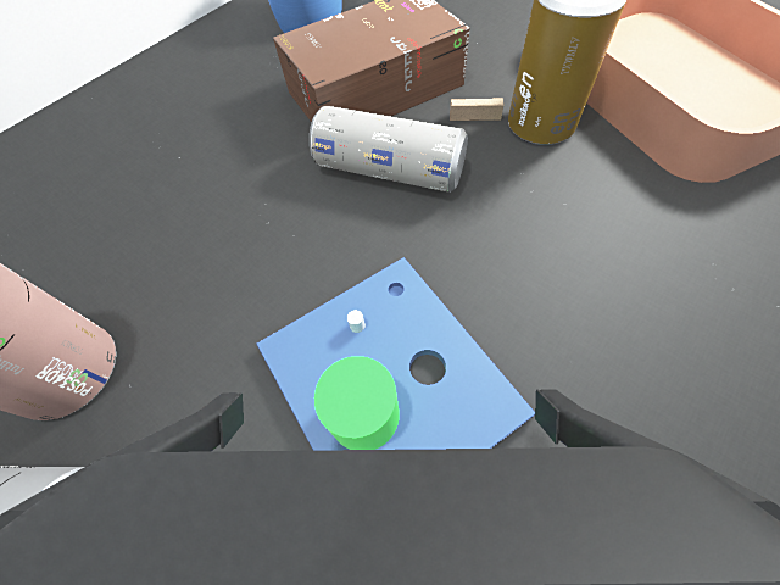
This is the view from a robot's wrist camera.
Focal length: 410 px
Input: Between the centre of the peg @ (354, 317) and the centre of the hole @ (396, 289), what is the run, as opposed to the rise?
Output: Around 0.04 m
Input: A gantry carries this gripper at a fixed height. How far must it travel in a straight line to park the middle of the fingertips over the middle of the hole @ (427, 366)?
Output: Around 0.06 m
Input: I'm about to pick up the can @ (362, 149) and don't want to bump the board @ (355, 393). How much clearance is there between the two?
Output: Around 0.07 m
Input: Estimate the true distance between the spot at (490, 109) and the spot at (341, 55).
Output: Around 0.15 m
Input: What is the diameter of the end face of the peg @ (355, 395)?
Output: Around 0.05 m
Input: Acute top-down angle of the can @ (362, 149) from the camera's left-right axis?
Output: Around 19°
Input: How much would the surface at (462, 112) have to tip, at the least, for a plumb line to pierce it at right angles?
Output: Around 89°
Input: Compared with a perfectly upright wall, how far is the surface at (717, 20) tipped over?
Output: Around 0°
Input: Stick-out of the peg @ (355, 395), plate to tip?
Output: Around 0.05 m
